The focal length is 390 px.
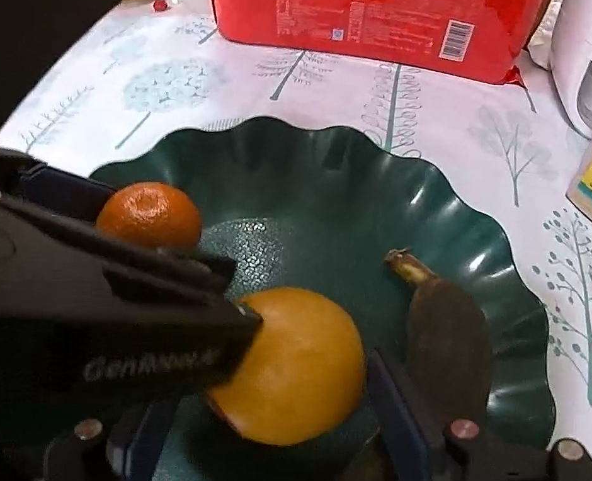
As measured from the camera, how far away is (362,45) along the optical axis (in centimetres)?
29.9

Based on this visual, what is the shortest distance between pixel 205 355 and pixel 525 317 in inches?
5.31

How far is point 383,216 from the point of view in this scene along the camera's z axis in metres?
0.189

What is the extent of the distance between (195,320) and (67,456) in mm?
41

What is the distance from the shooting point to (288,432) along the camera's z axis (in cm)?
10.0

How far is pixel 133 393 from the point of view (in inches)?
2.45

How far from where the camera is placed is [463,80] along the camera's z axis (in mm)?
303

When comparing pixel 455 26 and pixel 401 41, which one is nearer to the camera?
pixel 455 26

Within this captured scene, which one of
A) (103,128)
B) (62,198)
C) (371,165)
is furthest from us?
(103,128)

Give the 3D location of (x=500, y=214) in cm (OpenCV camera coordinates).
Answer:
(12.4, -1.6, 21.0)

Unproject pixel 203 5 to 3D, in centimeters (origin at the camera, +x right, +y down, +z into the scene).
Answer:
(-10.1, -26.8, 37.0)

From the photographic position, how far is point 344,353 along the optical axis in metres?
0.106

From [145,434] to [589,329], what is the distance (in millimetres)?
219

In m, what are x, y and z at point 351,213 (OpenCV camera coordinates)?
(0.028, -0.014, 0.192)

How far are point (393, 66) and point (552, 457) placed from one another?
31.7 cm

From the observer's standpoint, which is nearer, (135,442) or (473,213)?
(135,442)

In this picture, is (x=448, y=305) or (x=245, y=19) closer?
(x=448, y=305)

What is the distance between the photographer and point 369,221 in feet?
0.623

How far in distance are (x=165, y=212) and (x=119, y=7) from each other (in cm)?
43.1

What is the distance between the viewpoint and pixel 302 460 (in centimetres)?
12.6

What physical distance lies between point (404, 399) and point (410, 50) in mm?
297

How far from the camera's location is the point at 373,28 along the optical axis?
0.281m

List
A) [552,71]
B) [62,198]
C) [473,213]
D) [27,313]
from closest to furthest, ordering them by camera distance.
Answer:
[27,313], [62,198], [473,213], [552,71]
